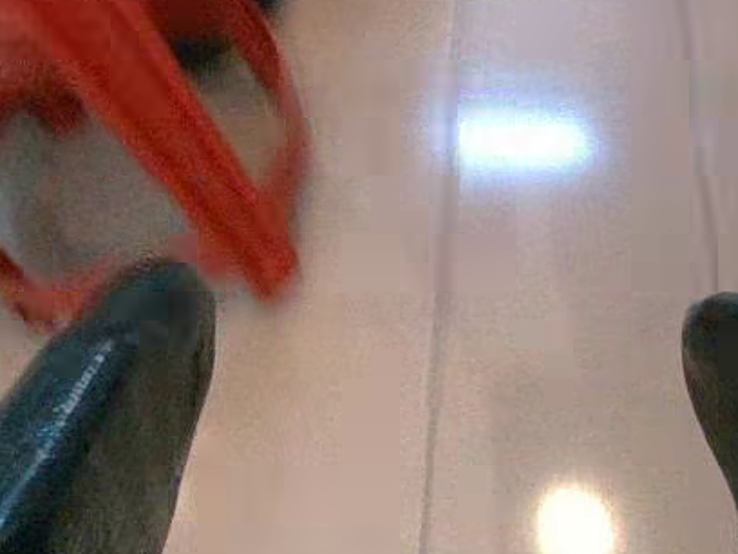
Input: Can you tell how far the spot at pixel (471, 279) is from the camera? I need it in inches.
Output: Approximately 32.4 in
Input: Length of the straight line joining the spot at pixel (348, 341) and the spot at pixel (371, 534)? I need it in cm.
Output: Approximately 20.8 cm
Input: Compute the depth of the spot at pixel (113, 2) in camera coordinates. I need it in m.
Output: Approximately 0.521 m
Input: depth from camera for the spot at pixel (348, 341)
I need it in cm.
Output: Approximately 82.2 cm
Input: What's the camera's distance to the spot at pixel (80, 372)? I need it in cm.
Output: Approximately 7.0 cm
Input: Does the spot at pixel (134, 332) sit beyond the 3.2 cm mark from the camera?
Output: Yes
